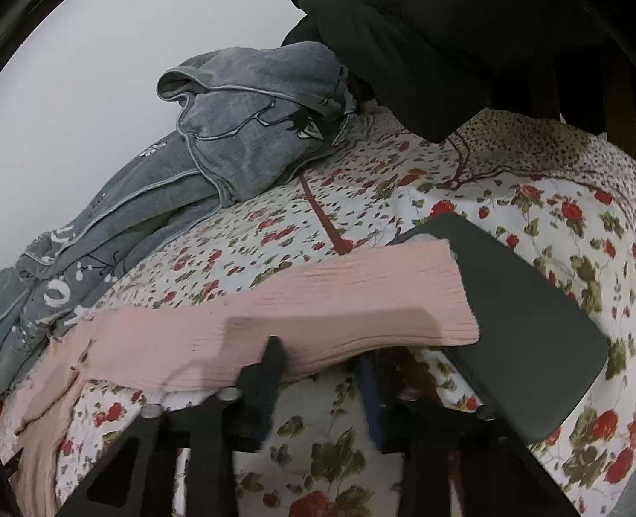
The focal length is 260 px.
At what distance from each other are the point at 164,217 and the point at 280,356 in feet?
1.491

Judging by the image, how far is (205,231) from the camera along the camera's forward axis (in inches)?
15.86

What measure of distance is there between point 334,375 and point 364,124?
1.745ft

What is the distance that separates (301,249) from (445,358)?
0.150 meters

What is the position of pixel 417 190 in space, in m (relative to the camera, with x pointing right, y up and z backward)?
(0.086, 0.060, -0.212)

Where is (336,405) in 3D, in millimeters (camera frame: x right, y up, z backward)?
(8, -61, -98)

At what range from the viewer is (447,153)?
0.262m

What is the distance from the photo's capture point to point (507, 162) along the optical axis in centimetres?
18.4

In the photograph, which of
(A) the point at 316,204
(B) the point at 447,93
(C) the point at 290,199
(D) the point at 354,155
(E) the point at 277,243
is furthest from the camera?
(D) the point at 354,155

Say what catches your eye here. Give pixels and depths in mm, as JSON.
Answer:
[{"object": "flat dark slab", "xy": [527, 328], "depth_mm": 93}]

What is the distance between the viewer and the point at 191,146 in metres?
0.411

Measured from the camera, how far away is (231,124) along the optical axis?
0.392 m

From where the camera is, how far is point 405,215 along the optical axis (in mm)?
194

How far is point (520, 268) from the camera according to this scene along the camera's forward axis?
115 millimetres

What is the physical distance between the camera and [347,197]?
0.295 metres

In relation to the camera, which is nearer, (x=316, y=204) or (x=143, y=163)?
(x=316, y=204)

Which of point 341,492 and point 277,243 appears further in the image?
point 277,243

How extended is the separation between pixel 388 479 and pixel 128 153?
904mm
